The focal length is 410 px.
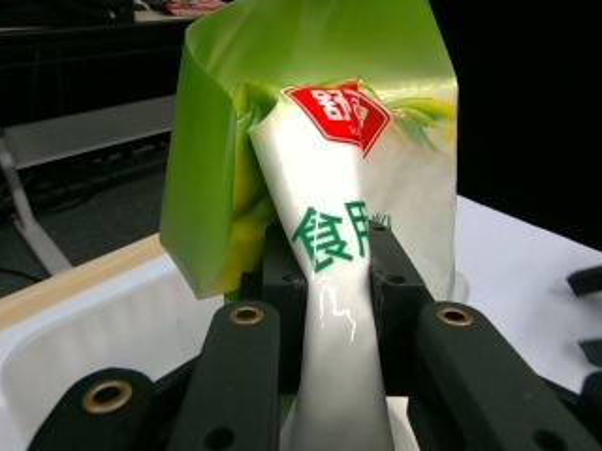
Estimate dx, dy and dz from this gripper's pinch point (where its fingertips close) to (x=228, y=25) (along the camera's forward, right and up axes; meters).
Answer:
(0.001, -0.027, 0.064)

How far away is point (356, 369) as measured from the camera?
75mm

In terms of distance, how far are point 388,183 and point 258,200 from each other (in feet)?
0.159

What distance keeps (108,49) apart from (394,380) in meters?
1.765

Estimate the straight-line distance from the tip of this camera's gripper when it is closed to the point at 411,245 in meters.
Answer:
0.047

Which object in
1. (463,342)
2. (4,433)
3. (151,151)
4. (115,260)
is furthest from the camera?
(151,151)

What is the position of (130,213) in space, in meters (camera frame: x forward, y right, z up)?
(1.650, -0.697, 0.051)

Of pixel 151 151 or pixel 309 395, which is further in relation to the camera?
pixel 151 151

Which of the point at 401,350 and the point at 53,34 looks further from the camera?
the point at 53,34

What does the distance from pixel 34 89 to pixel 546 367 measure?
1665mm

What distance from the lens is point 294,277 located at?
0.277 ft

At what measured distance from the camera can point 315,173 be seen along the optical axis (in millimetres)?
95

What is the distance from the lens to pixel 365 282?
0.085m

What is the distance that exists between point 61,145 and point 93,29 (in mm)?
694

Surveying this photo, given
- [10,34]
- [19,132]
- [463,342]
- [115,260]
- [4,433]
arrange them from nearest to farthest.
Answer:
1. [463,342]
2. [4,433]
3. [115,260]
4. [10,34]
5. [19,132]

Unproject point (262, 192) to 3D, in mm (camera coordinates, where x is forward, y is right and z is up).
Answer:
(107, -10, 9)

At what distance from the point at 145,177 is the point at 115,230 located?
42.0 centimetres

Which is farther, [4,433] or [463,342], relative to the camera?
[4,433]

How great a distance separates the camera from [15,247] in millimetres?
1421

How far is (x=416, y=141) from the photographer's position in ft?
0.466

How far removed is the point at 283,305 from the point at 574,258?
0.463m

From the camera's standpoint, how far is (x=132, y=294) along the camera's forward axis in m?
0.236

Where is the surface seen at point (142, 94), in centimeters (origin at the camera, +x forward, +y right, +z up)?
(169.3, -66.9, 55.0)

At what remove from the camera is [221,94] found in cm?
9.7

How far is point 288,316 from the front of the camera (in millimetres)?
82

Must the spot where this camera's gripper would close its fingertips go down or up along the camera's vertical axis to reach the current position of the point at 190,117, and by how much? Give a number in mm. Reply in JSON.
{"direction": "up", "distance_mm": 38}

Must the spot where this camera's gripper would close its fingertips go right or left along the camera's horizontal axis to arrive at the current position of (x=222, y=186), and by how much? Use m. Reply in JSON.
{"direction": "left", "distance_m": 0.026}
